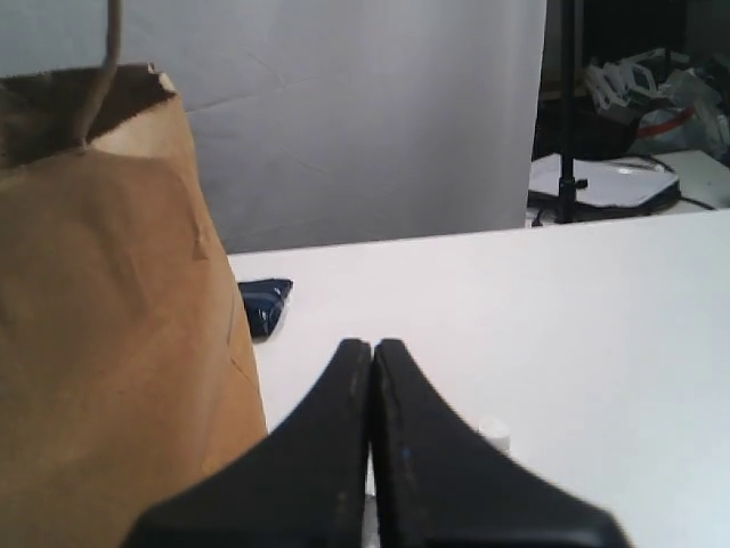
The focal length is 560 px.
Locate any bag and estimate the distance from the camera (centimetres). (114, 344), 17.9 cm
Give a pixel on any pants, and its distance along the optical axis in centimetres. No pants in view, so I can't say.
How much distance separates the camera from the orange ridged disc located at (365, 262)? I don't see any orange ridged disc in this image.
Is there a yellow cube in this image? No
